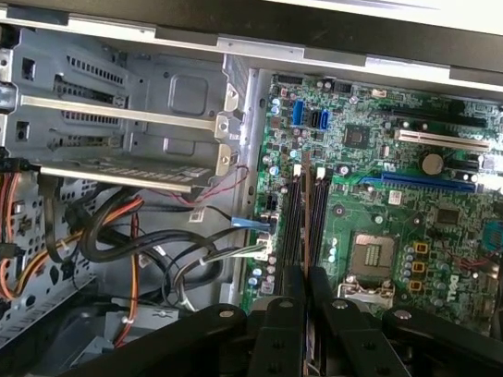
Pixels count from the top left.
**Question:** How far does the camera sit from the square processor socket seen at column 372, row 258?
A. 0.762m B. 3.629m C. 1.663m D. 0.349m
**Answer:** D.

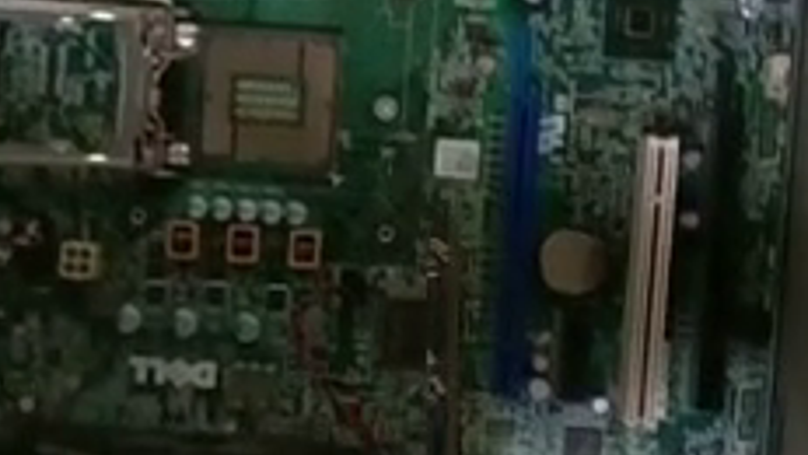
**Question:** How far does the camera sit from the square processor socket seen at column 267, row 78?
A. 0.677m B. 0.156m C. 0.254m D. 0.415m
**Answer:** D.

